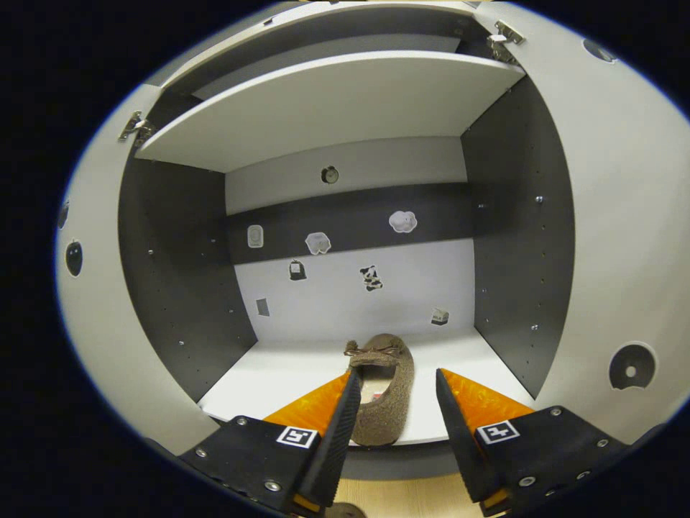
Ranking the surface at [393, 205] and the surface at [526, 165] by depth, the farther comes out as the surface at [393, 205].
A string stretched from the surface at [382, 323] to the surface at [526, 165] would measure 40.3 cm.
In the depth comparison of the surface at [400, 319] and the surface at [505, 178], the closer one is the surface at [505, 178].
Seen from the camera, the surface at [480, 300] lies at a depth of 37.4 cm.
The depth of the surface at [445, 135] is 34.6 cm.
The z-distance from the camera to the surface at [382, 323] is 44.9 cm.
